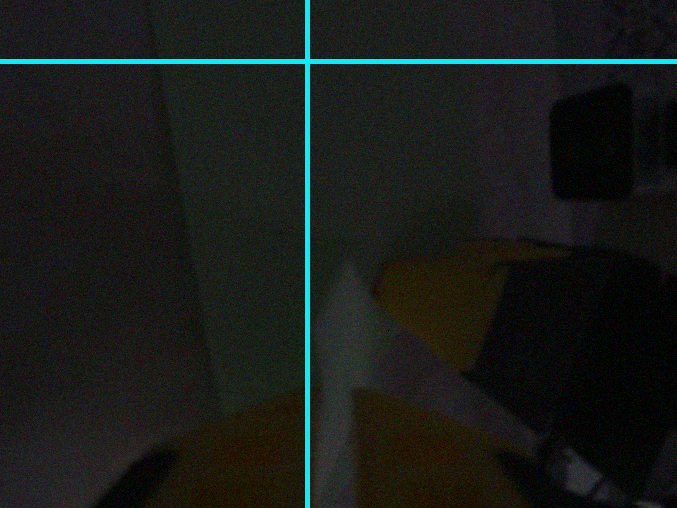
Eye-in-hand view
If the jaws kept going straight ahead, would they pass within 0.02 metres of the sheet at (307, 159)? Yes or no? no
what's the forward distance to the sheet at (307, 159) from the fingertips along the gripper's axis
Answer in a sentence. The axial distance from the jaws to the sheet at (307, 159) is 0.094 metres.
